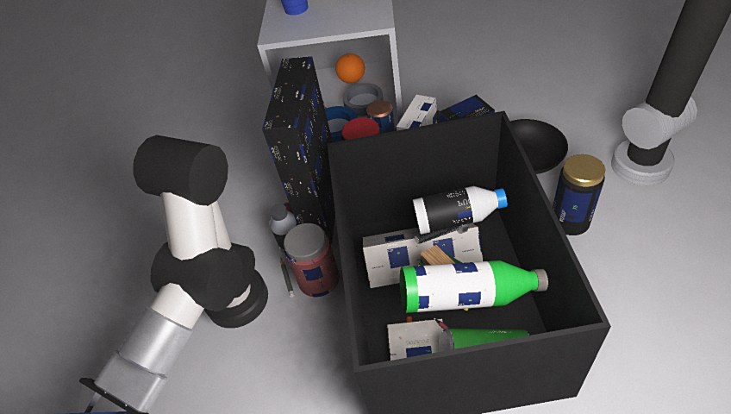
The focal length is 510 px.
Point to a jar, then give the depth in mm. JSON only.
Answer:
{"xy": [311, 260], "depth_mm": 839}

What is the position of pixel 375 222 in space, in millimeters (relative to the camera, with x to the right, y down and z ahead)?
(20, 31, 1012)

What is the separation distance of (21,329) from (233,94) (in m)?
0.72

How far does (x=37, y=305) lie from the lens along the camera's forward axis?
3.254 feet

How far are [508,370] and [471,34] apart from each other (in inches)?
40.20

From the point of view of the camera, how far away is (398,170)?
915mm

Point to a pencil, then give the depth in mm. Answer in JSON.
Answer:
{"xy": [287, 279], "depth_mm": 946}

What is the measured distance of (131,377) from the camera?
680 mm

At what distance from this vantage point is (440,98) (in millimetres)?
1240

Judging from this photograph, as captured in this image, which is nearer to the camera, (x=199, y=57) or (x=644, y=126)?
(x=644, y=126)

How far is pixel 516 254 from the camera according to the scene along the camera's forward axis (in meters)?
0.92

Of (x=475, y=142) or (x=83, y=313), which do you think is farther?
(x=83, y=313)

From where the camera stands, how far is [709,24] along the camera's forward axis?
746mm

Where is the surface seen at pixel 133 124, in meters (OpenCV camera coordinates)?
(-0.604, -0.214, 1.334)

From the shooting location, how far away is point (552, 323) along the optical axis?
0.78 meters

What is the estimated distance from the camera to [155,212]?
3.657 feet

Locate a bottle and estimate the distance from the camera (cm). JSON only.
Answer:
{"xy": [465, 285], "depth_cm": 66.4}

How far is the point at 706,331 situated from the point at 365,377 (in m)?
0.56

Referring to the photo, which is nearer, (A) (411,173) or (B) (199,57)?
(A) (411,173)

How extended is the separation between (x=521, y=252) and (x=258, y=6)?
1.23 metres
